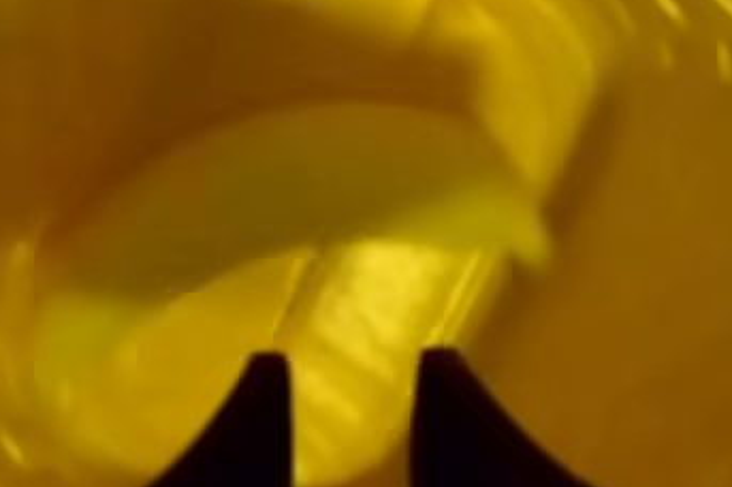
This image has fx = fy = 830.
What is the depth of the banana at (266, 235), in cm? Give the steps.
True size ≈ 13.6 cm
Edge pixels: (37, 318), (501, 152)
Size in pixels = √((501 - 37)² + (318 - 152)²) = 493 px
Depth = focal length × true size / size in pixels = 830 × 13.6 / 493 = 22.9 cm
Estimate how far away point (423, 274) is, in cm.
23.1
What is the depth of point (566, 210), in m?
0.222
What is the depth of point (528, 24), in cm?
21.5
